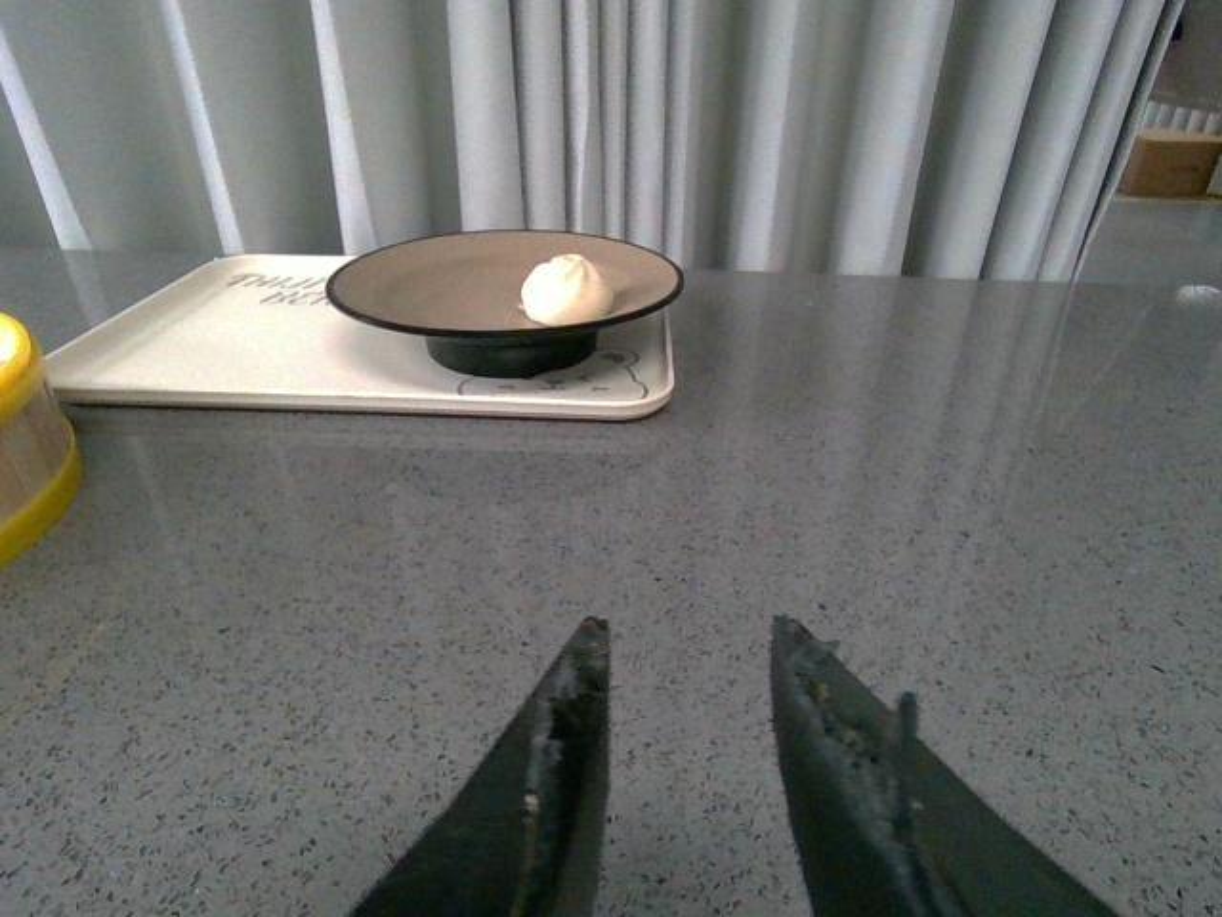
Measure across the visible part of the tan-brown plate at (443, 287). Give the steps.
True size ≈ 19.6 cm
Edge pixels: (333, 303), (669, 303)
Size in the image = 669 − 333 = 336 px
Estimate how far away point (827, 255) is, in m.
0.732
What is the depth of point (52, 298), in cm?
61.2
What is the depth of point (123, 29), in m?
0.650
